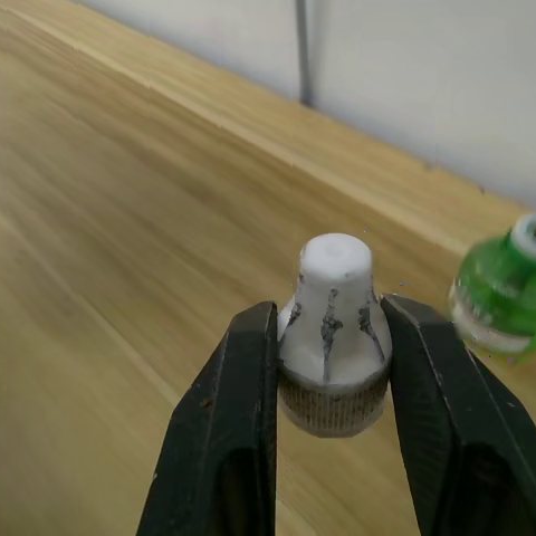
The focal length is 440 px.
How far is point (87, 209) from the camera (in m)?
0.228
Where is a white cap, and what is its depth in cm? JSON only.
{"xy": [333, 329], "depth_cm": 8.0}
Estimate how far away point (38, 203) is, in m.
0.232
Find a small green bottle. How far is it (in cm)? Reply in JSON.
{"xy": [511, 295], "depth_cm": 15.1}
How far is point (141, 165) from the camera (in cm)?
25.2
